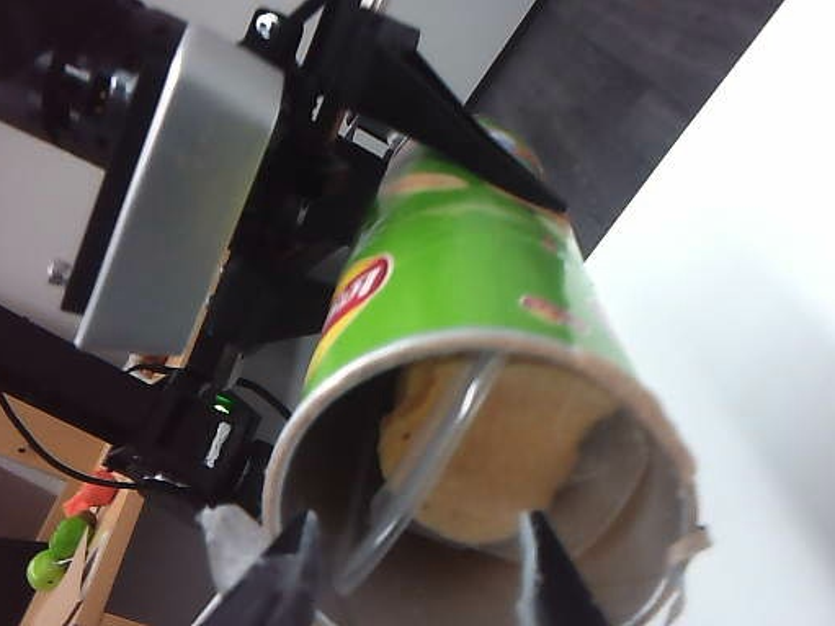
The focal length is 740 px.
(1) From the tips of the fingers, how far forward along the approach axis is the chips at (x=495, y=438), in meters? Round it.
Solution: 0.04 m
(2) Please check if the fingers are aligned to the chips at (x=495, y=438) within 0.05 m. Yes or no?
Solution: yes
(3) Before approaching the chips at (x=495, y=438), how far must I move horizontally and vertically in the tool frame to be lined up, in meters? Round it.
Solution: right by 0.01 m, down by 0.03 m
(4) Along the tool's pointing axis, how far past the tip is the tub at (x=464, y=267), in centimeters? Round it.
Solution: 6 cm
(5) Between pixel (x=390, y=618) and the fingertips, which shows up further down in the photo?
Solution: pixel (x=390, y=618)
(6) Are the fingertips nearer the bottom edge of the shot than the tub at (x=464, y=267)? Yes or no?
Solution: yes
